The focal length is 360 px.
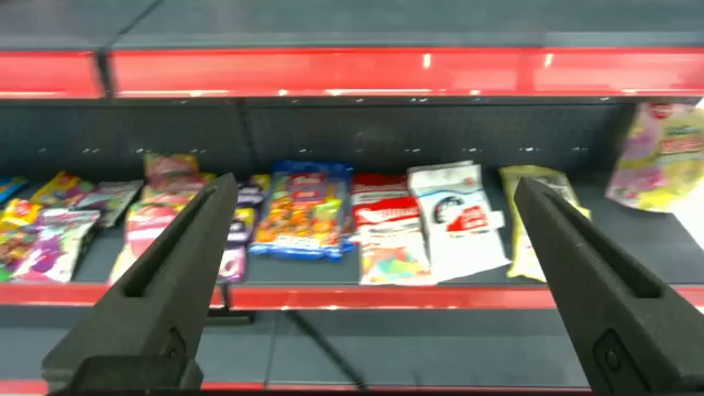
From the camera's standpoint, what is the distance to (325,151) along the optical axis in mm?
765

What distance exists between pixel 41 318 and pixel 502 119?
123.3 centimetres

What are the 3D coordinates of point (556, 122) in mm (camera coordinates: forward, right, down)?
(714, 409, -165)

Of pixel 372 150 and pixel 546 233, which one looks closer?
pixel 546 233

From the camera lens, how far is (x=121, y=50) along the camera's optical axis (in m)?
0.319

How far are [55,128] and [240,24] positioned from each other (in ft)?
2.084

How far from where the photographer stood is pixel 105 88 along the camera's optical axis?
0.332 m

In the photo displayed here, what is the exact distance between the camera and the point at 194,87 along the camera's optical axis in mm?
326

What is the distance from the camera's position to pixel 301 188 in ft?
2.346

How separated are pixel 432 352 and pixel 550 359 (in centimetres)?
29.7

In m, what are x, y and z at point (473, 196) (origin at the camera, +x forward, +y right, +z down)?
(0.680, 0.231, -0.017)

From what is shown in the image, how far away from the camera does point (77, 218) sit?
2.300 ft

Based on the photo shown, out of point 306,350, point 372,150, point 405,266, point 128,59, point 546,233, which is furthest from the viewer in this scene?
point 306,350

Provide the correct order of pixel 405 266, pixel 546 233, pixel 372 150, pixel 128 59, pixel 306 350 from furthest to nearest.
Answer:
1. pixel 306 350
2. pixel 372 150
3. pixel 405 266
4. pixel 128 59
5. pixel 546 233

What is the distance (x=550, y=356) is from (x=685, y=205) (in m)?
0.463

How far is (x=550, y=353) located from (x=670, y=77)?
0.814 meters

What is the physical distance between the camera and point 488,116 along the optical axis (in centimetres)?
70.5

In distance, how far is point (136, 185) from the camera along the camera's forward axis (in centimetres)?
77.9

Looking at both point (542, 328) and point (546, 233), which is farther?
point (542, 328)

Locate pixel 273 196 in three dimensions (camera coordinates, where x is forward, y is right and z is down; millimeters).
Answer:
(706, -151, -17)

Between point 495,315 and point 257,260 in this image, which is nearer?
point 257,260

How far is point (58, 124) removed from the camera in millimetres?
735

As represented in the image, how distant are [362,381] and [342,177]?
0.507m
